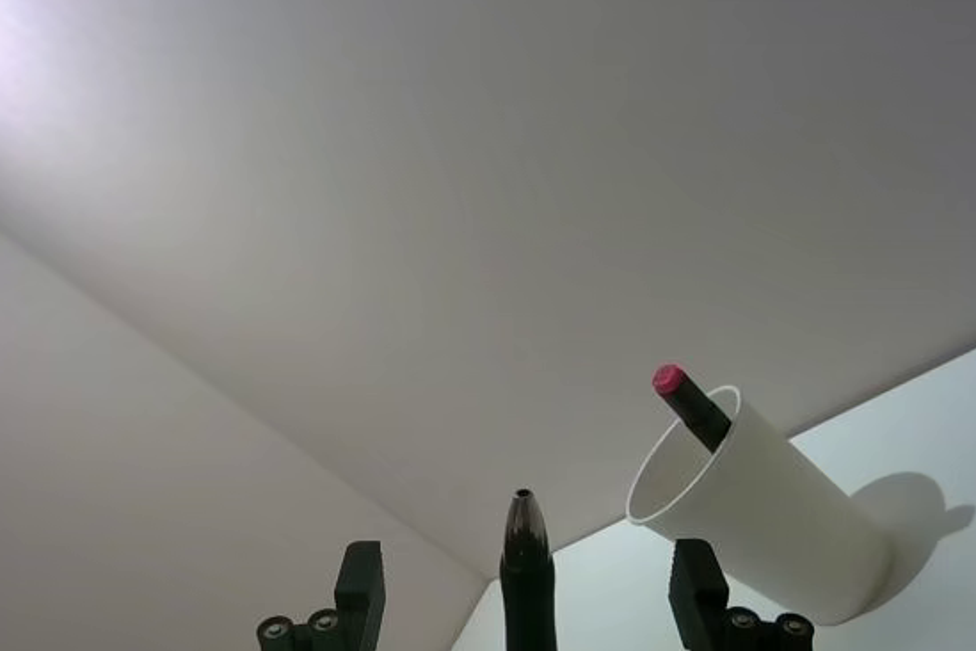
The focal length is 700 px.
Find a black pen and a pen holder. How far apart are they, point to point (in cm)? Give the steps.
Black pen: pixel (525, 564), depth ≈ 14.5 cm
Pen holder: pixel (786, 532), depth ≈ 32.8 cm
Offset across the image ≈ 13.6 cm
Depth offset = 32.8 - 14.5 = 18.3 cm
Total distance = √(offset across the image² + depth offset²) = √(13.6² + 18.3²) = 22.8 cm
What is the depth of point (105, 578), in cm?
92.2
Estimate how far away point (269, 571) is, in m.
1.010
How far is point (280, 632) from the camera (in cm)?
14.7
